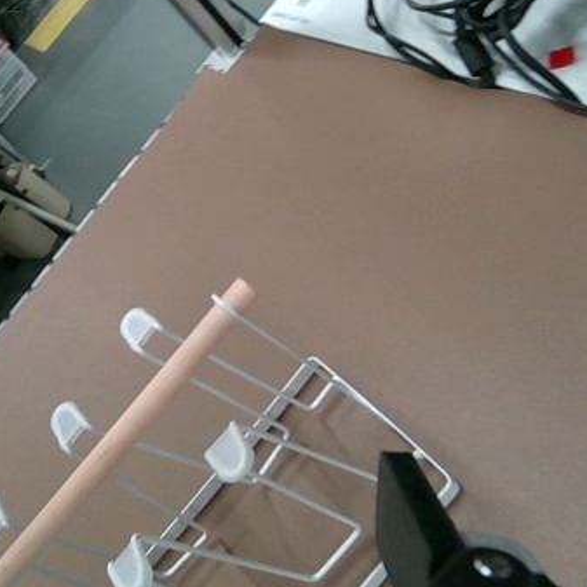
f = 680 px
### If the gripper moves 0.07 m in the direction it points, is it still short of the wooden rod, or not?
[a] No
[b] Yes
b

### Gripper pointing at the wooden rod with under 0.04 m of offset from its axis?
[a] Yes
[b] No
a

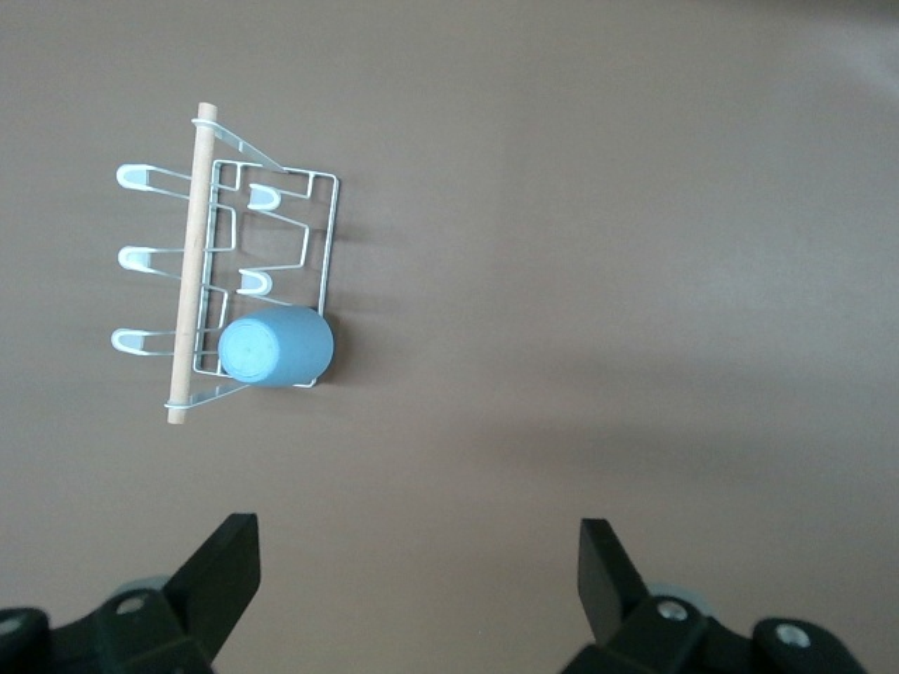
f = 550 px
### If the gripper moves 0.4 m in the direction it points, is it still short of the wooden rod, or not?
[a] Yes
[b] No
b

